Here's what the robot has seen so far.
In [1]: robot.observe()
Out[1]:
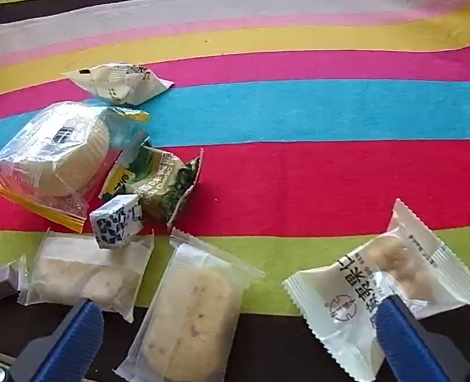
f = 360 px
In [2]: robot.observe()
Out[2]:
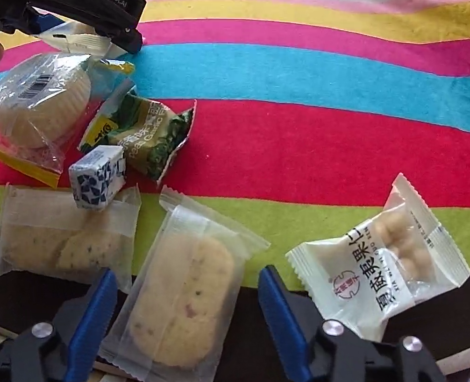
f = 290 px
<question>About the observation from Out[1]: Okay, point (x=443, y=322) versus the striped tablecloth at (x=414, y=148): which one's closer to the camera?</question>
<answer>point (x=443, y=322)</answer>
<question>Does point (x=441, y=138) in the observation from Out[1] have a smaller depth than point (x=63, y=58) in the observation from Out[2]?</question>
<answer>nope</answer>
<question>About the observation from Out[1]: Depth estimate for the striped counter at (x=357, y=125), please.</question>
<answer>roughly 22.8 centimetres</answer>
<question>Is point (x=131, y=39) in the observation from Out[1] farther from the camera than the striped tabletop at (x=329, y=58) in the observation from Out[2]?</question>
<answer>yep</answer>
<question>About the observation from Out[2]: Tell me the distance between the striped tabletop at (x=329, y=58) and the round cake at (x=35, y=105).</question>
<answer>roughly 20.6 centimetres</answer>
